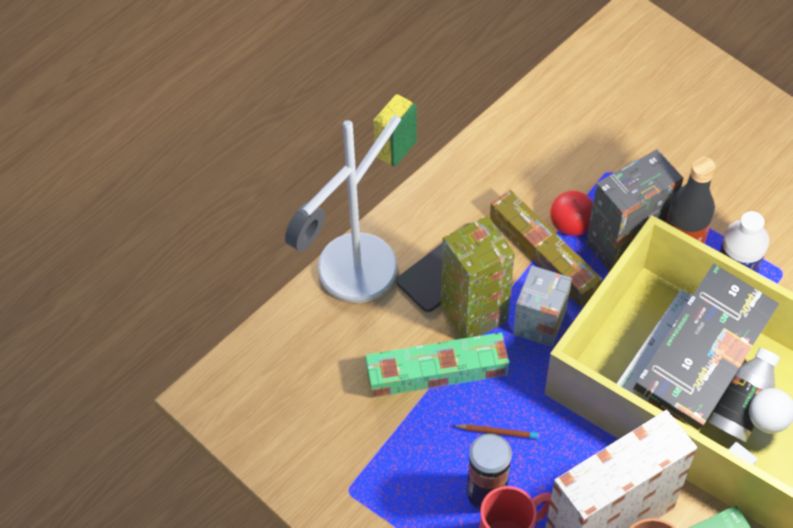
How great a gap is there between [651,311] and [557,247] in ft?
0.523

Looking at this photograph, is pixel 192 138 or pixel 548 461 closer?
pixel 548 461

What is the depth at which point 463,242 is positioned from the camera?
2.013m

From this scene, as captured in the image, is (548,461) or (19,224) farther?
(19,224)

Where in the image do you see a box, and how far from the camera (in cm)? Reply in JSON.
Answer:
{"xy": [477, 278], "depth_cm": 200.5}

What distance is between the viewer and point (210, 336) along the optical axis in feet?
9.501

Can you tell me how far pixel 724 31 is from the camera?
10.684ft

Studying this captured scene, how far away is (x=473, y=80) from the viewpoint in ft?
10.497

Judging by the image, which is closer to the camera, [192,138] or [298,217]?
[298,217]

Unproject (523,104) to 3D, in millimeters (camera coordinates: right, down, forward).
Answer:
(195, -246, 2362)

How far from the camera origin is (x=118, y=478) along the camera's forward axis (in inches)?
108.22

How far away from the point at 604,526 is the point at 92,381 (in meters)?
1.272

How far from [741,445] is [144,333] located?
1264 millimetres

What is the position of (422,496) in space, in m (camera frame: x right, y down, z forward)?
(0.034, 0.307, 2.031)

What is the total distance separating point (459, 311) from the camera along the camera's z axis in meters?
2.103

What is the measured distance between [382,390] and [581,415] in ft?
0.893

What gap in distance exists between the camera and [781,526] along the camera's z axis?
197.3 centimetres

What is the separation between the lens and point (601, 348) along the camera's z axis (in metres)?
2.137
